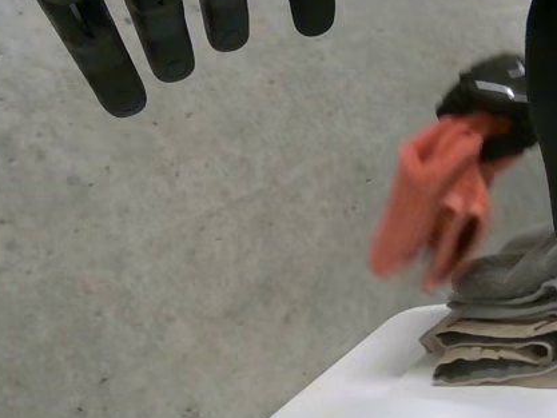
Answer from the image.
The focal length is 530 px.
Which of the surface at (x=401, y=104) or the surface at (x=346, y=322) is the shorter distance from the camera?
The surface at (x=346, y=322).

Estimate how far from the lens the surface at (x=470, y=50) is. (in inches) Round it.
53in.

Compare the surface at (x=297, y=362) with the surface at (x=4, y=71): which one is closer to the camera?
The surface at (x=4, y=71).

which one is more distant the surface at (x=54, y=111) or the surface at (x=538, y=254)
The surface at (x=54, y=111).

